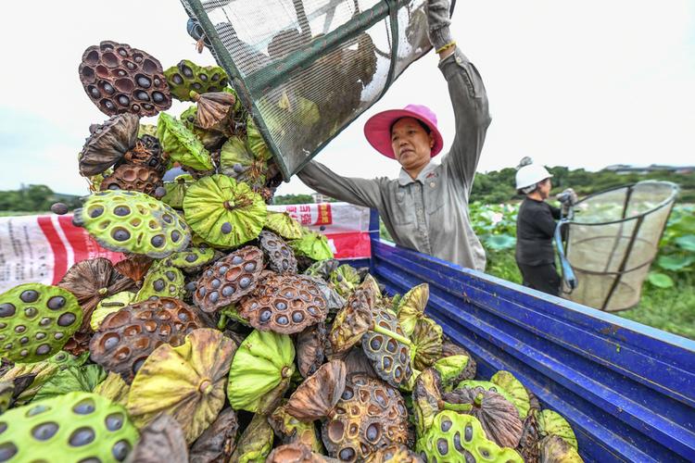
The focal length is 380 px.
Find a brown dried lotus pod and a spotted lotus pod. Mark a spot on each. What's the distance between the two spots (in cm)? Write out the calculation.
Brown dried lotus pod: at (141, 333), depth ≈ 37.3 cm
Spotted lotus pod: at (132, 223), depth ≈ 38.6 cm
Gap in the image plane ≈ 11.0 cm
Depth gap = 38.6 - 37.3 = 1.3 cm
Total distance = √(gap in the image plane² + depth gap²) = √(11.0² + 1.3²) = 11.1 cm
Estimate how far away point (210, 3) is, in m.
0.359
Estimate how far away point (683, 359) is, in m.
0.358
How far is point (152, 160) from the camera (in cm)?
48.1
